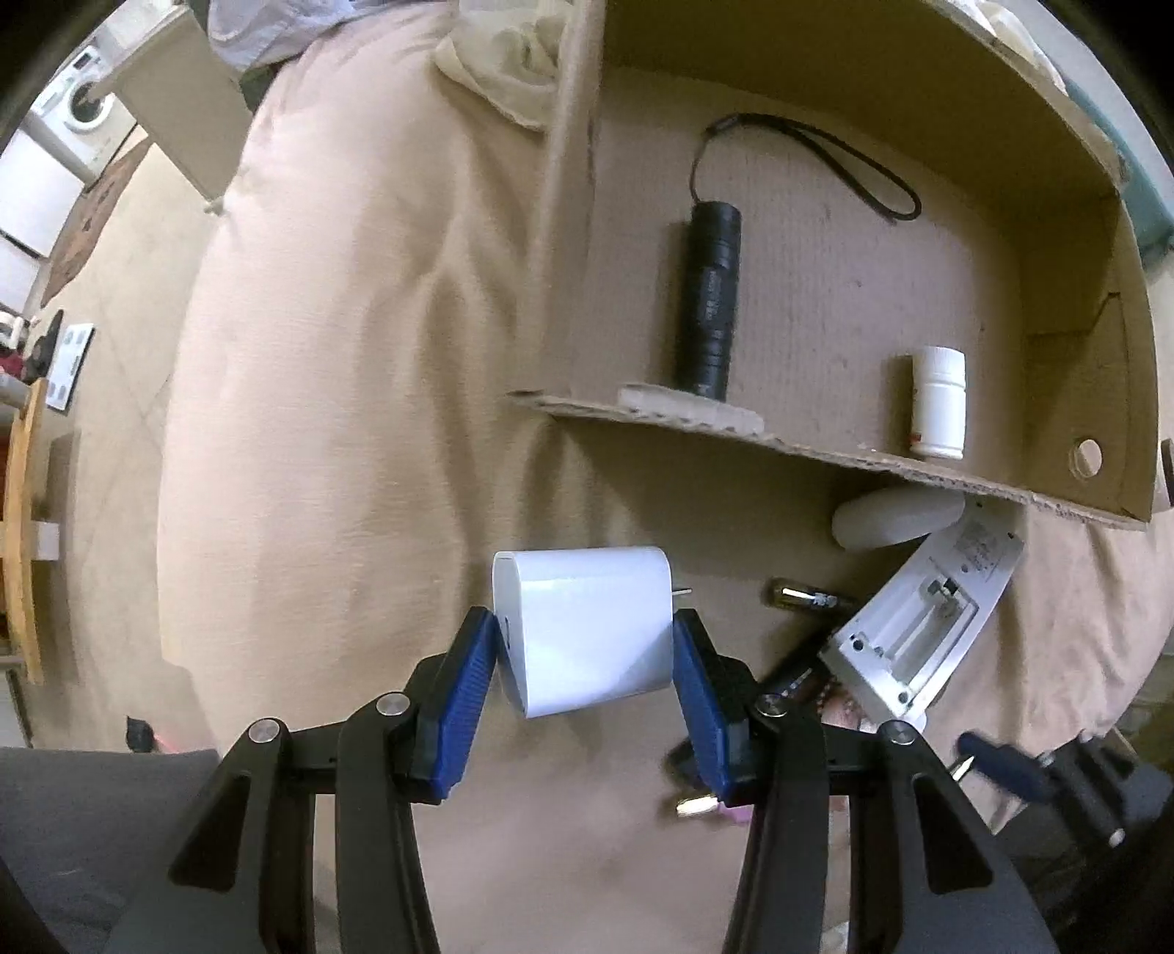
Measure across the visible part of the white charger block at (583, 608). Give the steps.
Actual size ≈ 3.7 cm
Edges: (581, 549), (587, 707)
Apparent size = √((587 − 581)² + (707 − 549)²) = 158 px
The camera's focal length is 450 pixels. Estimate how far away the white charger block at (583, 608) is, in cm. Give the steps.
Distance = focal length × actual size / apparent size = 450 × 3.7 / 158 = 10.5 cm
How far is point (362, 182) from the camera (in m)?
0.158
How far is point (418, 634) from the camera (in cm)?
13.8
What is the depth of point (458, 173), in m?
0.158
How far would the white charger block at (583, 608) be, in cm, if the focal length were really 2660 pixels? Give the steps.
Distance = focal length × actual size / apparent size = 2660 × 3.7 / 158 = 62.3 cm
